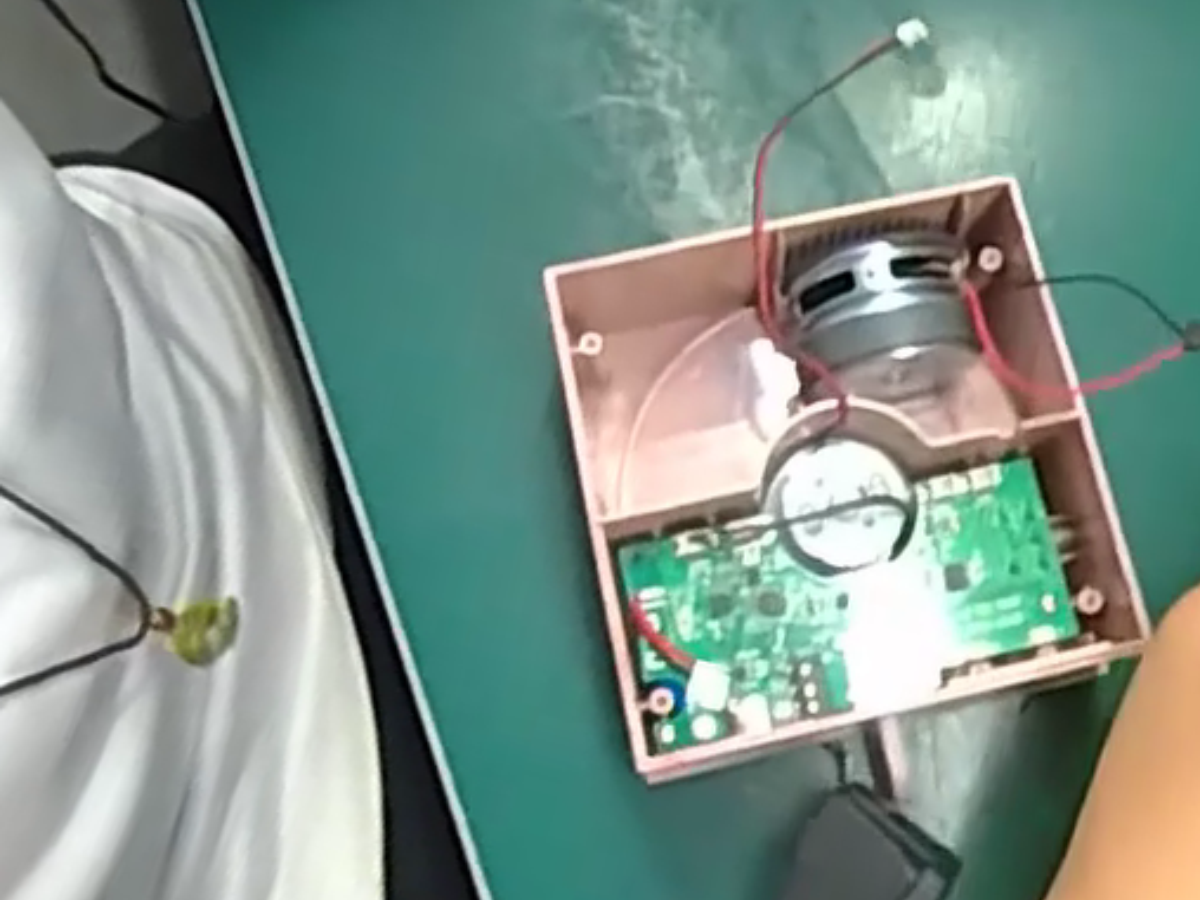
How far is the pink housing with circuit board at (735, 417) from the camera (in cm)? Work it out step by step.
Edge pixels: (775, 223), (897, 796)
True size: about 12.3 cm
Size in the image = sqrt((897 - 775)^2 + (796 - 223)^2) = 586 px
Focal length: about 1480 px
Depth = focal length * true size / size in the image = 1480 * 12.3 / 586 = 31.1 cm
